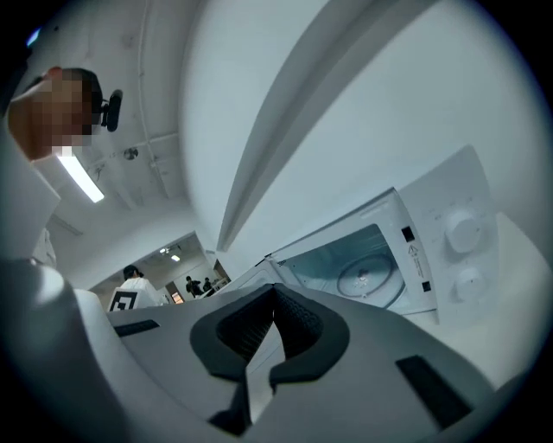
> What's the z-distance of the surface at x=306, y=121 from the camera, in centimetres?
47.5
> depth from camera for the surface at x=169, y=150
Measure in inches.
64.2
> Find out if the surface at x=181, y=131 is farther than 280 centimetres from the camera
No
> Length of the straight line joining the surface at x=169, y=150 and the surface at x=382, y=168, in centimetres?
264.4
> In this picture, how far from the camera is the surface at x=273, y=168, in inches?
28.8
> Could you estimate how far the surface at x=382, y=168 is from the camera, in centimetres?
36.4
